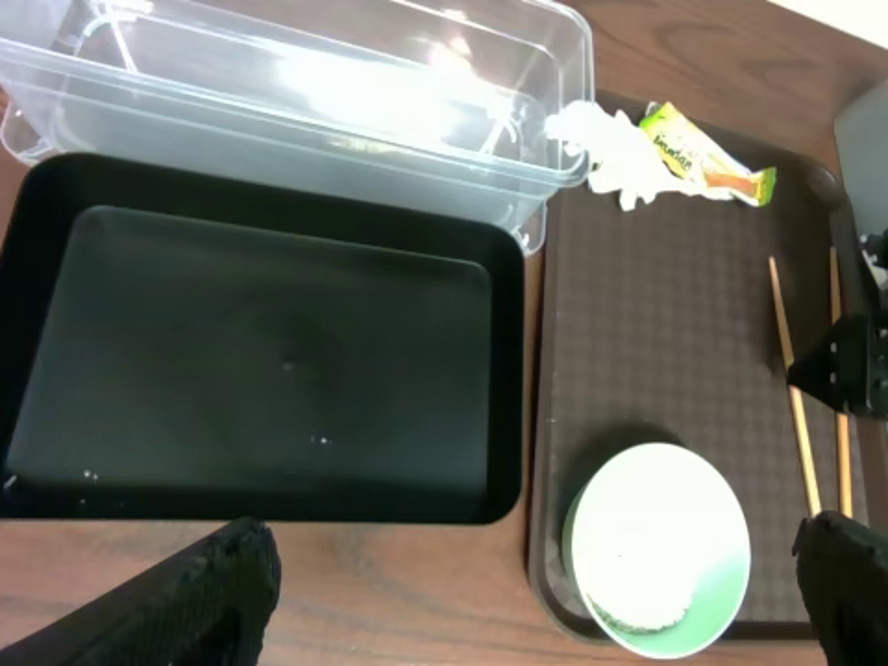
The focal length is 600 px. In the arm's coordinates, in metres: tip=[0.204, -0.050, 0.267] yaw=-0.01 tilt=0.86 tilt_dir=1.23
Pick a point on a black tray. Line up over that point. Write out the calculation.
Black tray: pixel (243, 359)
Spot straight below the gripper: (352, 545)
Error right in the picture ≈ -0.073 m
Error up in the picture ≈ 0.100 m
Picture right, in the arm's axes = (cos(yaw), sin(yaw)) = (cos(-0.01), sin(-0.01)) = (1.000, -0.010)
Picture up, in the arm's axes = (-sin(yaw), cos(yaw)) = (0.010, 1.000)
Move = error right × picture right + error up × picture up = -0.073 × (1.000, -0.010) + 0.100 × (0.010, 1.000) = (-0.072, 0.101) m
New position = tip + move = (0.204, -0.050) + (-0.072, 0.101) = (0.132, 0.051) m
Length of the move = √((-0.072)² + 0.101²) = 0.124 m
Lined up already (within 0.02 m)? 0.124 ≥ 0.02, so no
